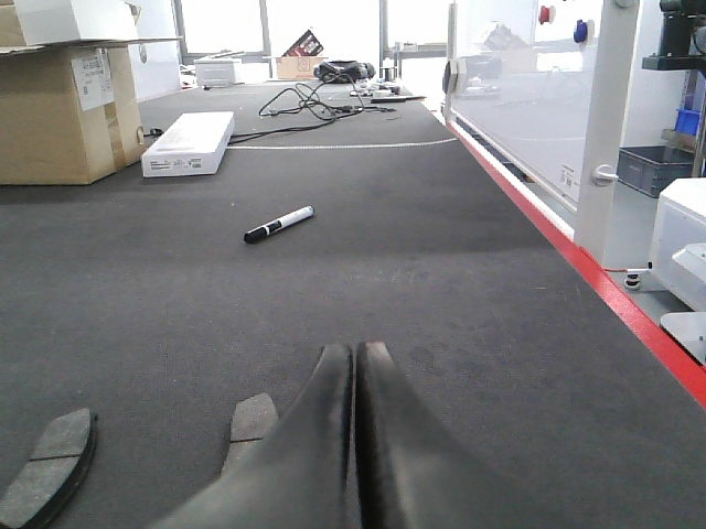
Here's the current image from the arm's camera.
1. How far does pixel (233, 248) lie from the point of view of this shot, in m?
Its depth is about 0.716 m.
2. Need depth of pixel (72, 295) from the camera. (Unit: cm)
Close to 59.2 cm.
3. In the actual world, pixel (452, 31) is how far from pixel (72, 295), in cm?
Roughly 149.1 cm.
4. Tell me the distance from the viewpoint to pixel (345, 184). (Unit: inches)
The depth is 39.5 in.
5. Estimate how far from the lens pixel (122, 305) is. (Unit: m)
Its depth is about 0.568 m.
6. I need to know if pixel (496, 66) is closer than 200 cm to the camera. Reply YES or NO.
YES
